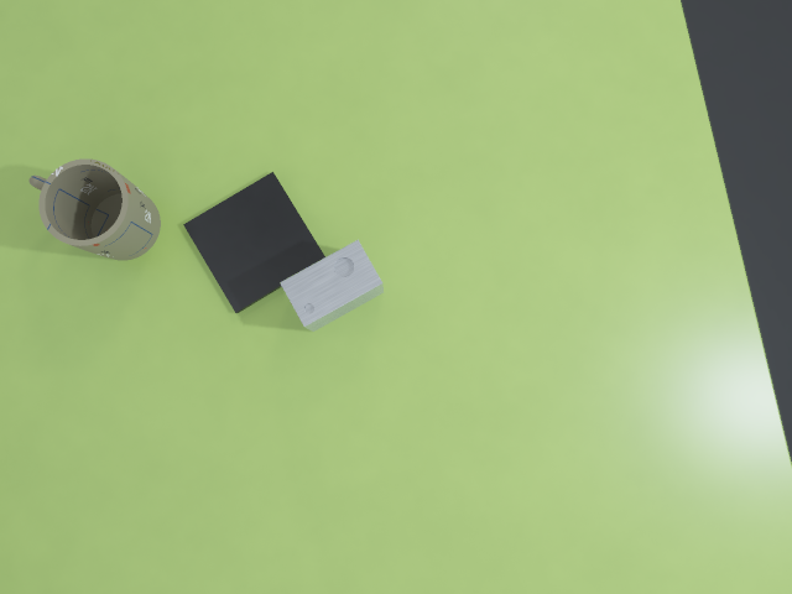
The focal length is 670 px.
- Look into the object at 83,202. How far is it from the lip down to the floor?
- Roughly 7.8 cm.
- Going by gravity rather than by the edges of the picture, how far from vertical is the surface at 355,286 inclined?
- Roughly 90°.
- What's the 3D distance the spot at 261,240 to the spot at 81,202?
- Roughly 16.1 cm.
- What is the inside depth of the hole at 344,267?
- Roughly 0.5 cm.
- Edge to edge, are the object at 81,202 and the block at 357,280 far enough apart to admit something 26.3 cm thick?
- No.
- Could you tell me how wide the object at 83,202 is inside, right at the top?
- Roughly 6.3 cm.
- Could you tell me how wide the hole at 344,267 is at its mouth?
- Roughly 1.7 cm.
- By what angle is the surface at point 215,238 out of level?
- Roughly 0°.
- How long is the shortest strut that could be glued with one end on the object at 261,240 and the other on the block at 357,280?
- Roughly 0.9 cm.
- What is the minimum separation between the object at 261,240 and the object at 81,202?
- Roughly 2.3 cm.
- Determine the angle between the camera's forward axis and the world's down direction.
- Roughly 7°.
